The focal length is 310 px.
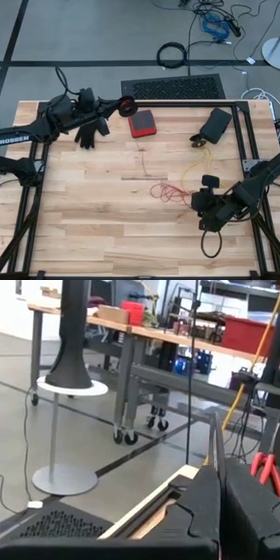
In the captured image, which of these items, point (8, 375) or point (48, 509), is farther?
point (8, 375)

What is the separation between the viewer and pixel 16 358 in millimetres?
4832

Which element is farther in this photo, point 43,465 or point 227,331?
point 43,465

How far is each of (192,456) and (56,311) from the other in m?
1.692

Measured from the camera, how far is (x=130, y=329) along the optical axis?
241.2 cm

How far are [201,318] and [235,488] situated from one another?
235.3 centimetres

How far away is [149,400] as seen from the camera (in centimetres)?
275.8

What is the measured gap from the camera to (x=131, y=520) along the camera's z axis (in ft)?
1.896

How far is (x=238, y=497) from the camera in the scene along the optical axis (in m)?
0.074

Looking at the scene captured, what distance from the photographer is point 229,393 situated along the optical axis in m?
2.076

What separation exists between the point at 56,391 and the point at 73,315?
0.409m

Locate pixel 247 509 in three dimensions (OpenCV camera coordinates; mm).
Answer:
(24, 20, 67)

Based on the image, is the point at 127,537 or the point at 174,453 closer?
the point at 127,537

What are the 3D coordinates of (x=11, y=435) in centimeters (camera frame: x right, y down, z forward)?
(-99.2, 12.3, 261.7)

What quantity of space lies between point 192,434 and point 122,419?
0.820 metres

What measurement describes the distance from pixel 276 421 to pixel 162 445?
1.113 m

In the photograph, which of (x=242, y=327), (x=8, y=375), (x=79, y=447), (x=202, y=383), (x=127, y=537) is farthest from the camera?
(x=8, y=375)

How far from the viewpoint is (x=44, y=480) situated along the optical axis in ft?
6.668

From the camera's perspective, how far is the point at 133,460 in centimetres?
247.0

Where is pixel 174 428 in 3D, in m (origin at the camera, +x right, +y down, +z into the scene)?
(0.375, 0.092, 3.280)

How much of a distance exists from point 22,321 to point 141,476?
459.7 centimetres

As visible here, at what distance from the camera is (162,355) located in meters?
2.922

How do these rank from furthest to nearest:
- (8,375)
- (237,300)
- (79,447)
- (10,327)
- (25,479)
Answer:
1. (10,327)
2. (237,300)
3. (8,375)
4. (79,447)
5. (25,479)
